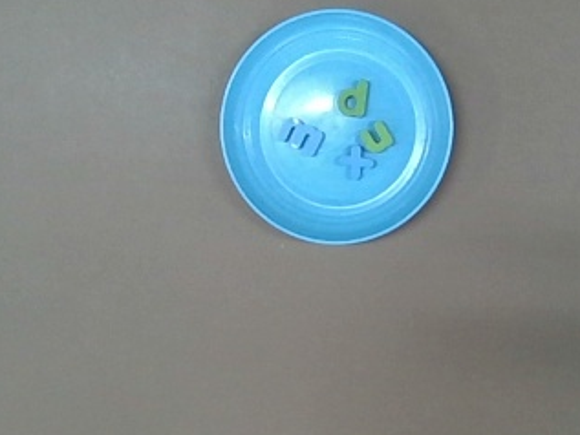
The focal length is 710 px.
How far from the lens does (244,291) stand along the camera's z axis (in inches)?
25.73

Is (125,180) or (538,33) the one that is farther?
(125,180)

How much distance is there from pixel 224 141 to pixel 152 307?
0.172 meters

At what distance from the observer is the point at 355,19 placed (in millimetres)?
595

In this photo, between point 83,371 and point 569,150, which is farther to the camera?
point 83,371

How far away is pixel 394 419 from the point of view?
64.7cm

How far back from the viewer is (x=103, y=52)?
2.124ft

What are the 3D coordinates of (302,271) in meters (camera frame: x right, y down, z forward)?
(0.012, 0.049, 0.644)

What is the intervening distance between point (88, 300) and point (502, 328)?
38.1 cm

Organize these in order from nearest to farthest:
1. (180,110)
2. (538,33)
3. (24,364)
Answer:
(538,33) < (180,110) < (24,364)

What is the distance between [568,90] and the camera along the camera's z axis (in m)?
0.596

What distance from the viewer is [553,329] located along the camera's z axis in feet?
2.031

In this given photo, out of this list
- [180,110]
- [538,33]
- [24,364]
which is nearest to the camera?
[538,33]

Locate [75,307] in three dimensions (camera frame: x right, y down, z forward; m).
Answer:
(-0.198, 0.085, 0.677)

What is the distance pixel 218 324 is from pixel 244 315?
0.084ft

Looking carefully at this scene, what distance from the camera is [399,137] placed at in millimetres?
613

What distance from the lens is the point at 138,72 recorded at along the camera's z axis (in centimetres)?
64.5

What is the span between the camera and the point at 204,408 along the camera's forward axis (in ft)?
2.200

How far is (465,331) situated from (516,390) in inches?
2.84

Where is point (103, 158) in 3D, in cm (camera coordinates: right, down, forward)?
(-16.8, -5.4, 65.8)

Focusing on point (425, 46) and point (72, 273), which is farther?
point (72, 273)

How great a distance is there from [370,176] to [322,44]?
0.395 feet

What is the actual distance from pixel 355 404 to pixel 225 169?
0.810 feet
